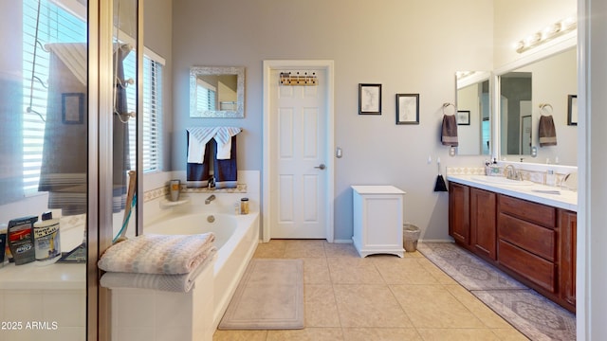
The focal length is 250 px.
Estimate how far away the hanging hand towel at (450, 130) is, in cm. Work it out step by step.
Endpoints: (449, 114), (449, 146)
True size ≈ 37.1 cm
Size in pixels = 146 - 114 = 32 px
Depth = focal length * true size / size in pixels = 250 * 37.1 / 32 = 289.8 cm
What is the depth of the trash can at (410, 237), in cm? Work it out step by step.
Endpoints: (411, 224), (411, 252)
True size ≈ 31.6 cm
Size in pixels = 252 - 224 = 28 px
Depth = focal length * true size / size in pixels = 250 * 31.6 / 28 = 282.1 cm
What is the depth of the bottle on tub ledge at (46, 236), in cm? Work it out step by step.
Endpoints: (46, 212), (47, 260)
True size ≈ 19.4 cm
Size in pixels = sqrt((47 - 46)^2 + (260 - 212)^2) = 48 px
Depth = focal length * true size / size in pixels = 250 * 19.4 / 48 = 101.0 cm
